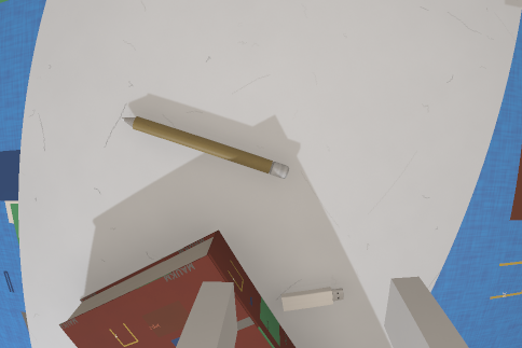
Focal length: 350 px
What direction, left or right, puts the gripper in line with pixel x=52, y=202? Format: JSON
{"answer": "left"}

What direction, left or right, puts the gripper in line with the book? Format: JSON
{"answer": "left"}

What direction, left or right, puts the gripper in line with the pen? Format: JSON
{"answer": "left"}

What direction, left or right, puts the gripper in line with pixel x=490, y=124? Format: JSON
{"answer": "right"}

